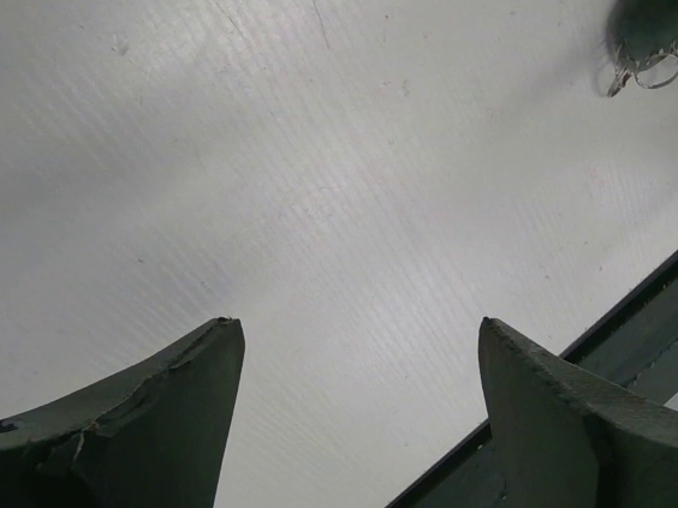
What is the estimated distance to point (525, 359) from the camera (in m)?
0.105

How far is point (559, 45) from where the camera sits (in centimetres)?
27.1

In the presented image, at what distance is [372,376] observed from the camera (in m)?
0.303

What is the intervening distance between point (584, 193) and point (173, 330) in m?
0.251

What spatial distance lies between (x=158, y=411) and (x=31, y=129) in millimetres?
153

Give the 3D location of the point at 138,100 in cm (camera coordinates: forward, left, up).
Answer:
(20.7, 7.7, 6.0)

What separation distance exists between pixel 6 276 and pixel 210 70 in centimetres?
11.5

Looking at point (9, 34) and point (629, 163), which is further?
point (629, 163)

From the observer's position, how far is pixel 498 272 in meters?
0.311

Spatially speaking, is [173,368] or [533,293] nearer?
[173,368]

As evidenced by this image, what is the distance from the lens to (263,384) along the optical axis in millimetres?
276

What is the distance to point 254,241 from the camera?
24.6cm

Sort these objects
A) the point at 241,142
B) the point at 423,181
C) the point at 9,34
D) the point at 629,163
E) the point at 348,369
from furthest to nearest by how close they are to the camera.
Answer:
the point at 629,163 → the point at 348,369 → the point at 423,181 → the point at 241,142 → the point at 9,34

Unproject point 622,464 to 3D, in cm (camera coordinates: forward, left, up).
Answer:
(6.4, -3.6, -2.7)

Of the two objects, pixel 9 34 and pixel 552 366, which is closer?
pixel 552 366

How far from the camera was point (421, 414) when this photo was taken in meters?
0.331

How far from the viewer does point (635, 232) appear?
1.141 feet

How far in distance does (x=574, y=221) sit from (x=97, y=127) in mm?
268

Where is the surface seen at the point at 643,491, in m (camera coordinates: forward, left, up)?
(0.058, -0.036, -0.028)

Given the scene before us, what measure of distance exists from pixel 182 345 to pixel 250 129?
13.1 cm

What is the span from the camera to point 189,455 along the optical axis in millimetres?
106

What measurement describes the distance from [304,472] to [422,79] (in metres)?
0.230

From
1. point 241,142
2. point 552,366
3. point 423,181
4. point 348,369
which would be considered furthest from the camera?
point 348,369
